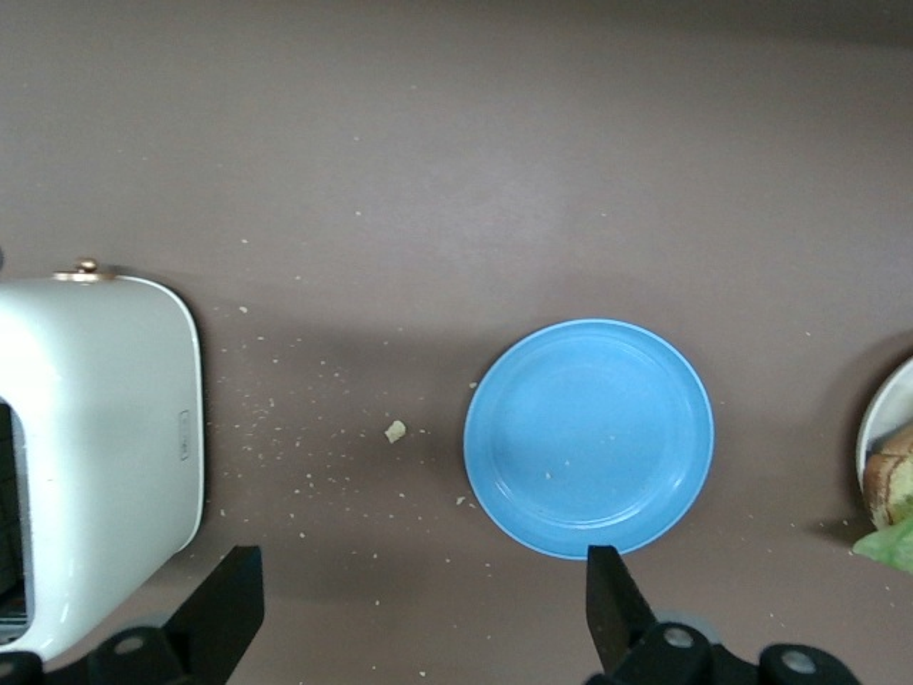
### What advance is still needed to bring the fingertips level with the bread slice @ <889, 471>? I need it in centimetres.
Close to 26 centimetres.

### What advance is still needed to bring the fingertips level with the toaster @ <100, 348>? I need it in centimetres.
Close to 16 centimetres.

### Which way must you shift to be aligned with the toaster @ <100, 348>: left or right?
Left, judging by the image.

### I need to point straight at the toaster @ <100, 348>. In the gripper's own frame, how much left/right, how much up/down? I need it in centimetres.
To line the gripper up with the toaster @ <100, 348> in its own frame, it should move 20 centimetres to the left and 5 centimetres up.

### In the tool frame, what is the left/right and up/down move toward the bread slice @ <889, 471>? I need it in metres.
Move 0.34 metres to the right and 0.06 metres down.

